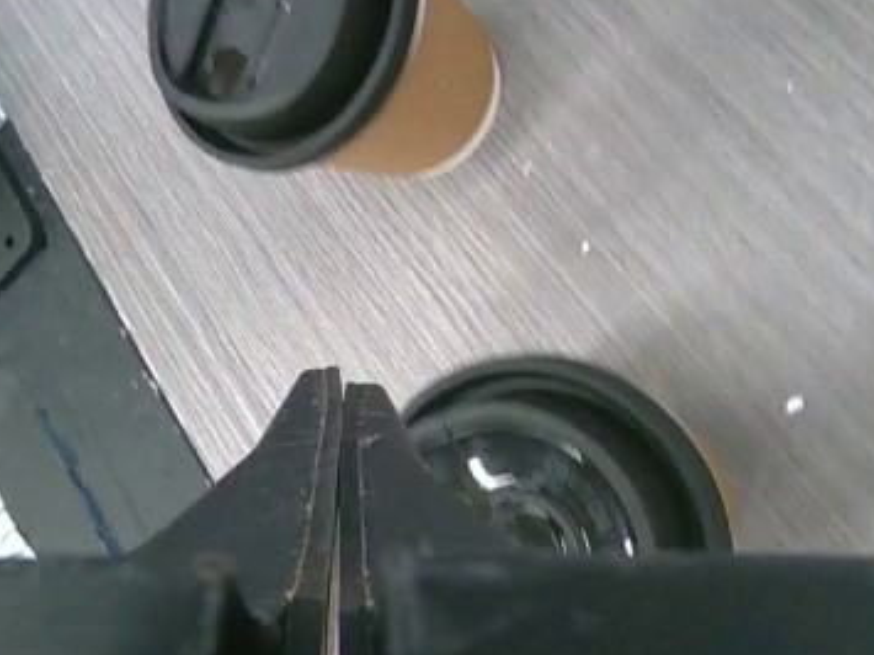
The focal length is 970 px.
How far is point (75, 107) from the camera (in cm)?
44.6
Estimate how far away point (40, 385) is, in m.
0.44
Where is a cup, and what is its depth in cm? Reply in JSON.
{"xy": [308, 33], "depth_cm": 24.9}
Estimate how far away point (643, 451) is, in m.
0.20
